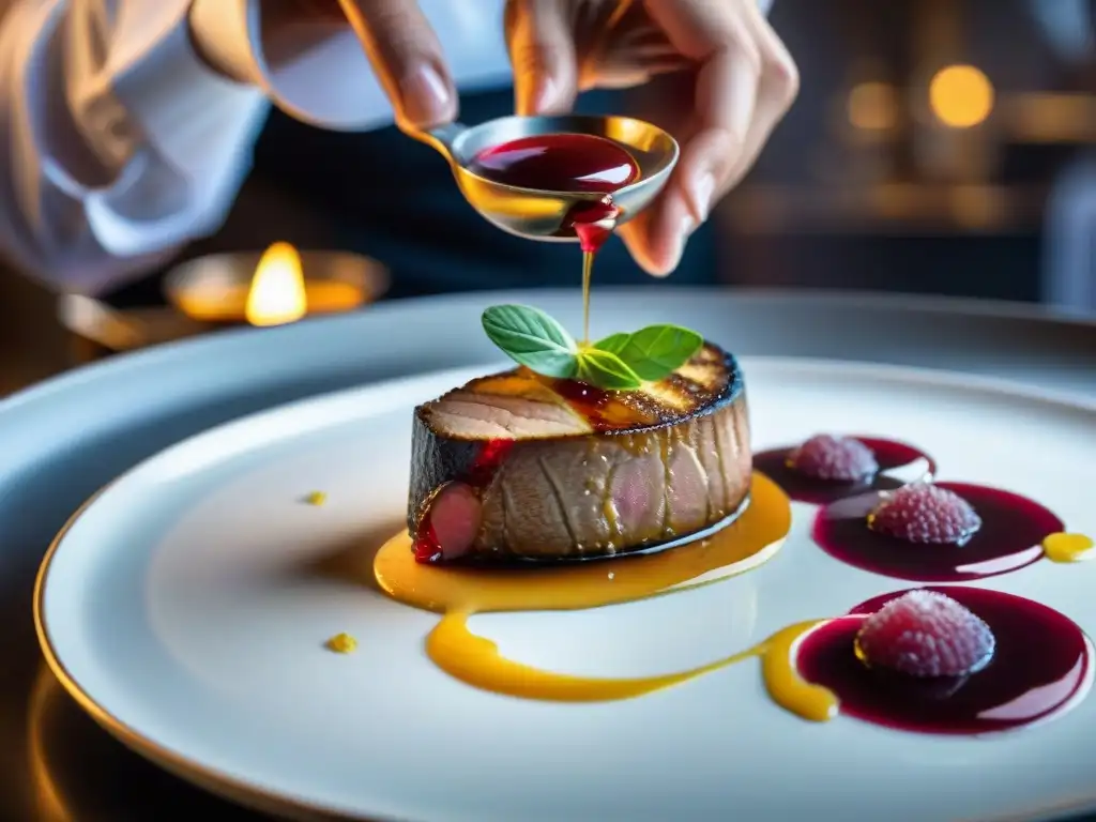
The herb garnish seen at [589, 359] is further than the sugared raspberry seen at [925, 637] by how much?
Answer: 7.3 cm
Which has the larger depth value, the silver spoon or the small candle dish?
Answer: The small candle dish
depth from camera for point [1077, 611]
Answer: 40.8 cm
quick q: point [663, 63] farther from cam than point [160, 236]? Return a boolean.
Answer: False
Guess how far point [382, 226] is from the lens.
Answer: 73.0 cm
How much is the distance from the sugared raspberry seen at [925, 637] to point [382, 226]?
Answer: 38.6 cm
